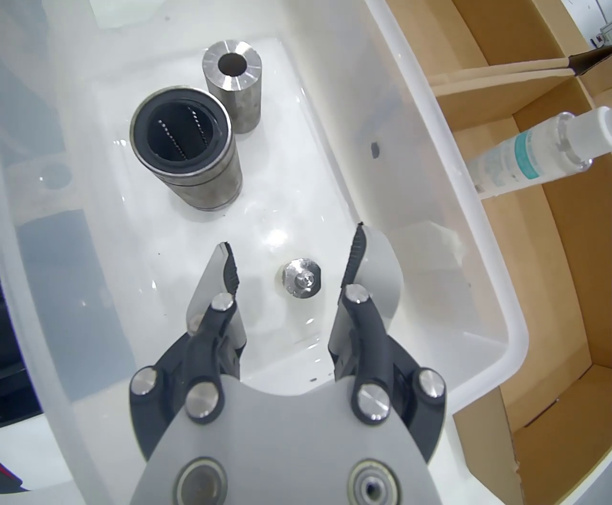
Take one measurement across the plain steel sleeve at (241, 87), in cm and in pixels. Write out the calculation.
True span ≈ 3.5 cm
Endpoints: (207, 87), (261, 87)
Apparent span = 261 - 207 = 54 px
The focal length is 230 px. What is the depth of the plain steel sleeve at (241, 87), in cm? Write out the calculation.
Depth = focal length * true span / apparent span = 230 * 3.5 / 54 = 14.9 cm
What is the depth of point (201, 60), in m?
0.19
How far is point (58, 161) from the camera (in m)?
0.17
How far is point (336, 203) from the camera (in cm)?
19.7
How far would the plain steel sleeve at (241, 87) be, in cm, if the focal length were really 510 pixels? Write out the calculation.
Depth = focal length * true span / apparent span = 510 * 3.5 / 54 = 33.1 cm
